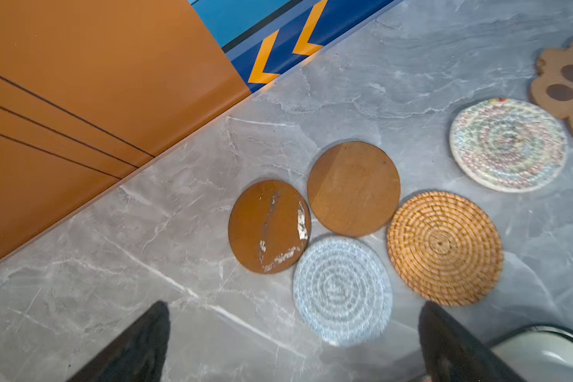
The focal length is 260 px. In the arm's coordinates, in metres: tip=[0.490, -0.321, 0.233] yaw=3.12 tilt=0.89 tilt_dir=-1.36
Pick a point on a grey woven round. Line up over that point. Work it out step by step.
Grey woven round: at (341, 282)
Where the gripper would land: (347, 294)
Error right in the picture ≈ -0.005 m
Error up in the picture ≈ 0.012 m
Picture right, in the arm's axes = (cos(yaw), sin(yaw)) = (cos(3.12), sin(3.12)) = (-1.000, 0.022)
Picture up, in the arm's axes = (-sin(yaw), cos(yaw)) = (-0.022, -1.000)
Move = error right * picture right + error up * picture up = -0.005 * (-1.000, 0.022) + 0.012 * (-0.022, -1.000) = (0.005, -0.012) m
Goal = tip + move = (0.490, -0.321) + (0.005, -0.012) = (0.495, -0.333) m
Distance to move = sqrt(0.005^2 + (-0.012)^2) = 0.013 m
Lined up already (within 0.02 m)? 0.013 < 0.02, so yes
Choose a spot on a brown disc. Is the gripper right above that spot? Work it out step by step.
Brown disc: at (355, 179)
Where the gripper would land: (347, 294)
Error right in the picture ≈ 0.019 m
Error up in the picture ≈ 0.118 m
Picture right, in the arm's axes = (cos(yaw), sin(yaw)) = (cos(3.12), sin(3.12)) = (-1.000, 0.022)
Picture up, in the arm's axes = (-sin(yaw), cos(yaw)) = (-0.022, -1.000)
Move = error right * picture right + error up * picture up = 0.019 * (-1.000, 0.022) + 0.118 * (-0.022, -1.000) = (-0.022, -0.118) m
Goal = tip + move = (0.490, -0.321) + (-0.022, -0.118) = (0.468, -0.439) m
Distance to move = sqrt((-0.022)^2 + (-0.118)^2) = 0.120 m
Lined up (within 0.02 m)? 0.120 >= 0.02, so no
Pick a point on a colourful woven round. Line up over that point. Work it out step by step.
Colourful woven round: at (508, 140)
Where the gripper would land: (347, 294)
Error right in the picture ≈ 0.186 m
Error up in the picture ≈ 0.143 m
Picture right, in the arm's axes = (cos(yaw), sin(yaw)) = (cos(3.12), sin(3.12)) = (-1.000, 0.022)
Picture up, in the arm's axes = (-sin(yaw), cos(yaw)) = (-0.022, -1.000)
Move = error right * picture right + error up * picture up = 0.186 * (-1.000, 0.022) + 0.143 * (-0.022, -1.000) = (-0.189, -0.139) m
Goal = tip + move = (0.490, -0.321) + (-0.189, -0.139) = (0.301, -0.460) m
Distance to move = sqrt((-0.189)^2 + (-0.139)^2) = 0.235 m
Lined up already (within 0.02 m)? 0.235 >= 0.02, so no
